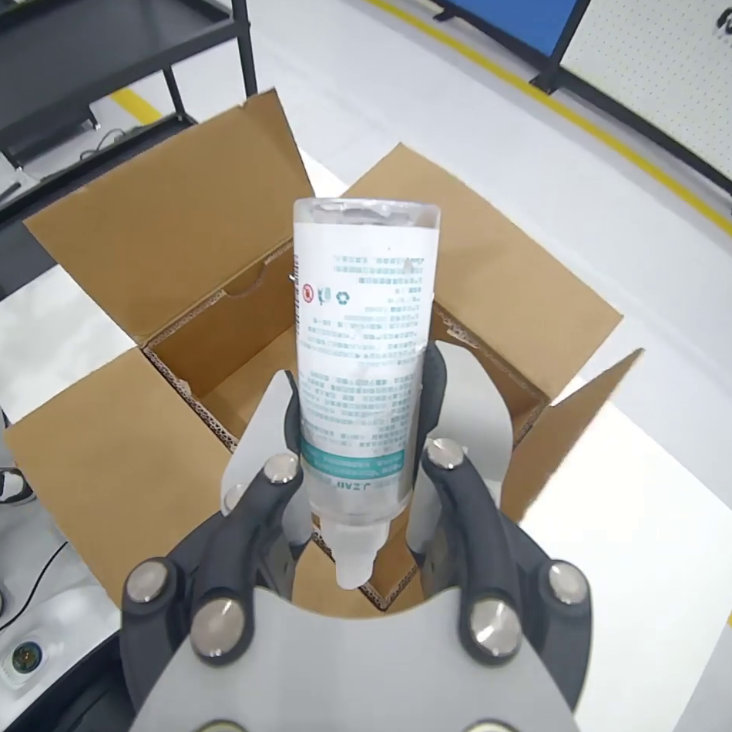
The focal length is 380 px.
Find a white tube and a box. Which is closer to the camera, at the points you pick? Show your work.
White tube: at (366, 259), depth ~ 9.3 cm
Box: at (181, 242), depth ~ 30.8 cm
Depths: 9.3 < 30.8
Closer: white tube
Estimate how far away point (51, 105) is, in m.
0.477
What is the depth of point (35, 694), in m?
0.522
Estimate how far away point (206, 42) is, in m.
0.594
